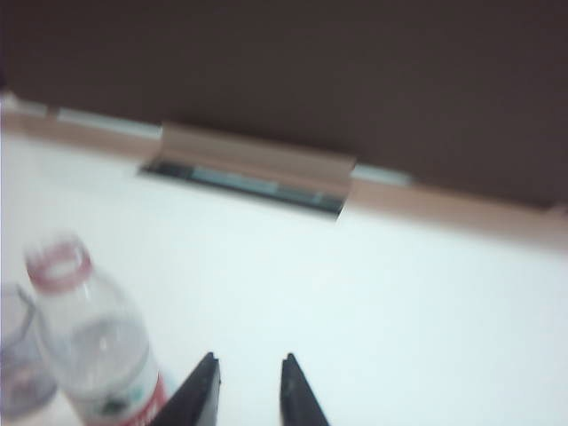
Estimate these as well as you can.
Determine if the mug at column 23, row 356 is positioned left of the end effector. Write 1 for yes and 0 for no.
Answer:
1
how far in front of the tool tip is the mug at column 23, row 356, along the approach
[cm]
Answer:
The mug at column 23, row 356 is 15.8 centimeters ahead.
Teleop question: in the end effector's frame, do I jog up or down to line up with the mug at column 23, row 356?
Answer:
Shift down.
